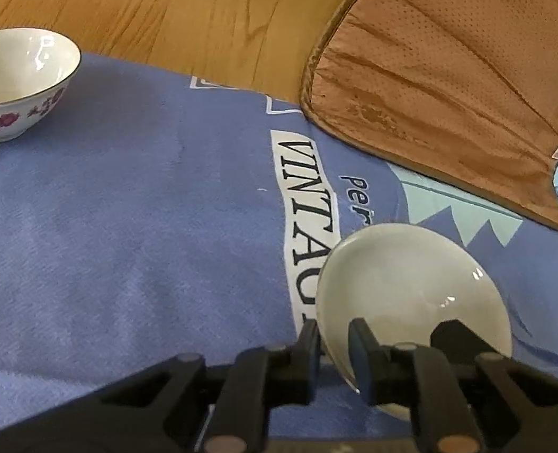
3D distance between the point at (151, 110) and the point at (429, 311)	19 centimeters
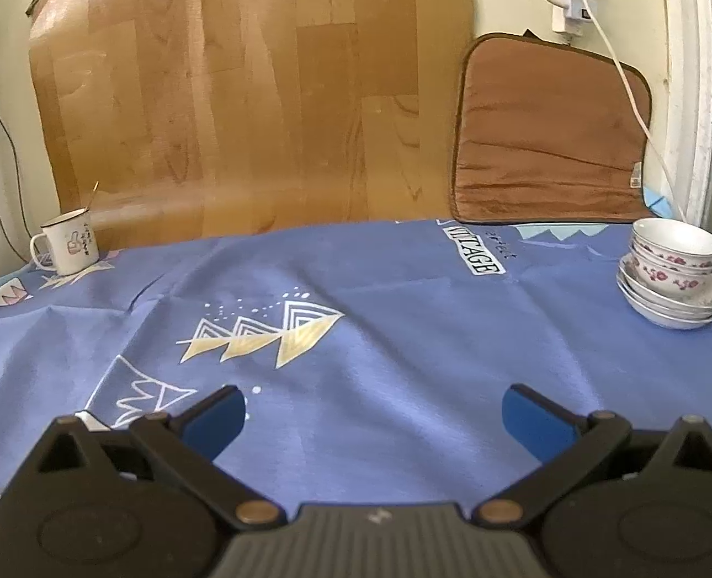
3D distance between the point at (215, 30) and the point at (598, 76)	61 centimeters
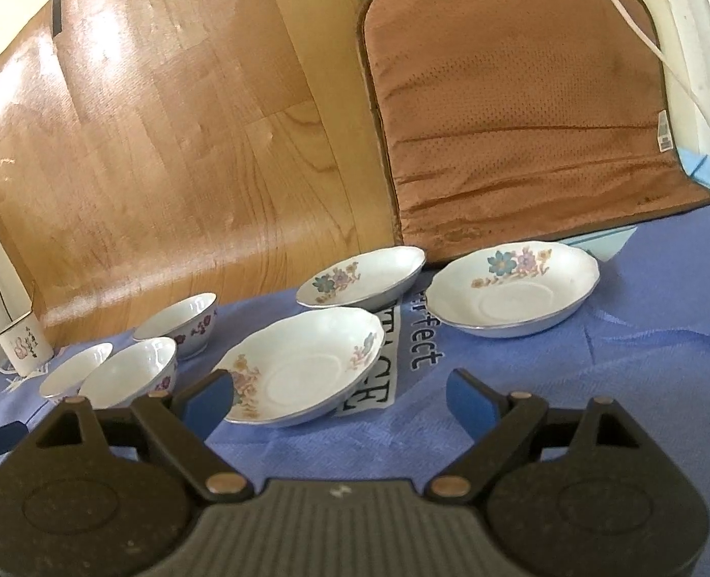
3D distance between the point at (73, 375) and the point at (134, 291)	22 centimeters
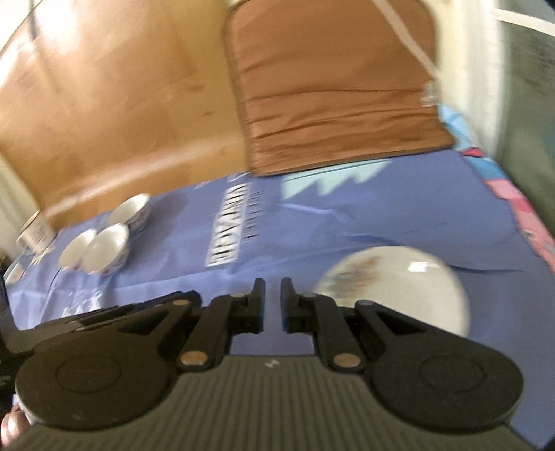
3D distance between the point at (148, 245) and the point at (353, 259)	29 centimeters
